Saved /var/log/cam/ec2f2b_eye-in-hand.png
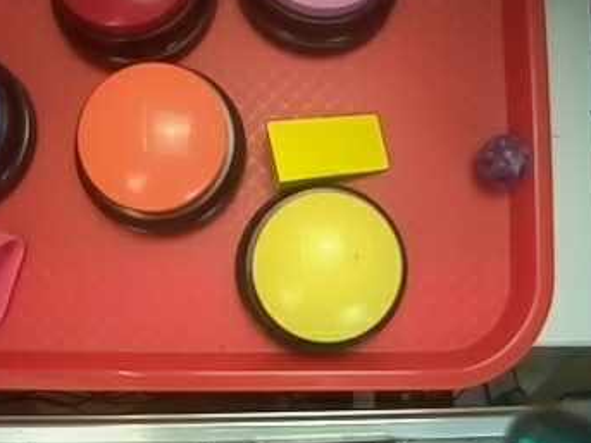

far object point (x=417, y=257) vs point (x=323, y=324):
Point (x=417, y=257).
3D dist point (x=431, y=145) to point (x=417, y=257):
6.0 cm.
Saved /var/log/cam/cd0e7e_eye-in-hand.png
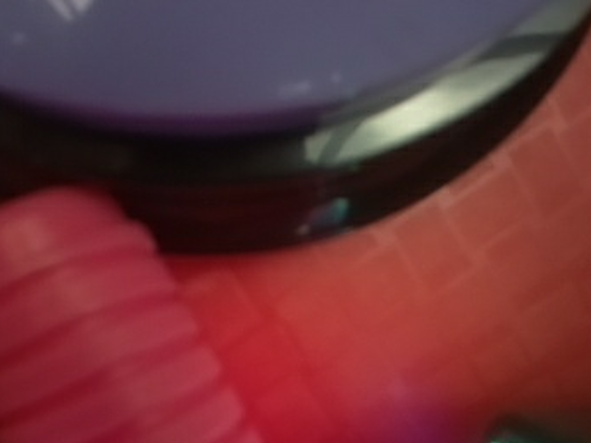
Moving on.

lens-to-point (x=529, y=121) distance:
6.6 cm.
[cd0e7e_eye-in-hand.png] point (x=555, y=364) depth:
6.5 cm.
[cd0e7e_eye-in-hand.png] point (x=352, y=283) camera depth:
6.3 cm.
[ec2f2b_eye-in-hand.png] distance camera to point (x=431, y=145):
31.0 cm.
